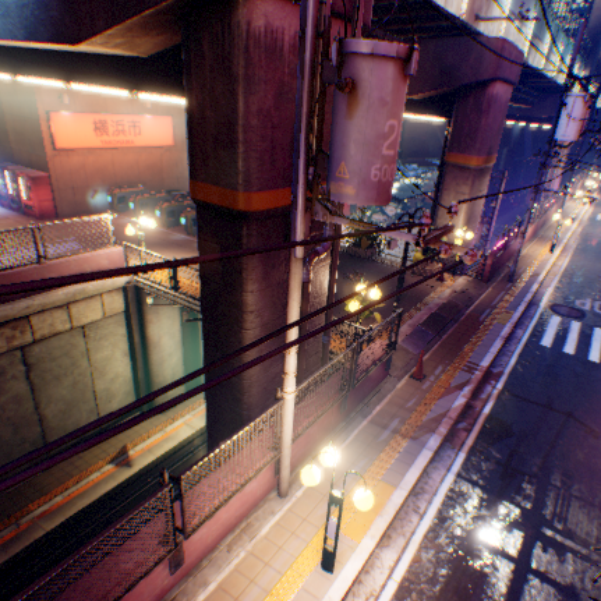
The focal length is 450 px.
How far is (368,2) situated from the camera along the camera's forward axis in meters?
8.76

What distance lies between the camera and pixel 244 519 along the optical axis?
7.62m

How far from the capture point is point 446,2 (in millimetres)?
13360

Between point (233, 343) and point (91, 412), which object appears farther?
point (91, 412)

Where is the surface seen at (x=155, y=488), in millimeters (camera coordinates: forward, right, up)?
(17171, -5437, -7204)

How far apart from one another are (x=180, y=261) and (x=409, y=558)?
7.19 metres

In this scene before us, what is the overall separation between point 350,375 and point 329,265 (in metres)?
2.63

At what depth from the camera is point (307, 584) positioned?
661 centimetres

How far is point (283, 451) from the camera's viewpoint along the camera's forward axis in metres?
7.65

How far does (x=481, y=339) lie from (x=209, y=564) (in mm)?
10965

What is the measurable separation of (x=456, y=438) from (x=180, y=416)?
1294 cm

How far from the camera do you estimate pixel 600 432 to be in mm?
10478

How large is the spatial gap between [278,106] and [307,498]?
691 centimetres

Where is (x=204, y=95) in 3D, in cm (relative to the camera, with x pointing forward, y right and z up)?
(762, -151, 328)

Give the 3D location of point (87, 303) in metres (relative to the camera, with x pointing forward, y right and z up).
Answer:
(16.20, -7.25, -0.16)

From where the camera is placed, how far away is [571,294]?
63.6ft

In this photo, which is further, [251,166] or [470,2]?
[470,2]

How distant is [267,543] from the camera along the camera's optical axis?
23.8ft

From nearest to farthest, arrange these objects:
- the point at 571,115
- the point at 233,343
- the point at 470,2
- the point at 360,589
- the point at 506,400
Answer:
the point at 360,589
the point at 233,343
the point at 506,400
the point at 470,2
the point at 571,115

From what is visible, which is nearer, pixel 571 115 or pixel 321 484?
pixel 321 484

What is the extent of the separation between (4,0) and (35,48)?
1901 mm

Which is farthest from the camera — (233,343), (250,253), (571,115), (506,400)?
(571,115)

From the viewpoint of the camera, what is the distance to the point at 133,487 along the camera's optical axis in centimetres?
1658
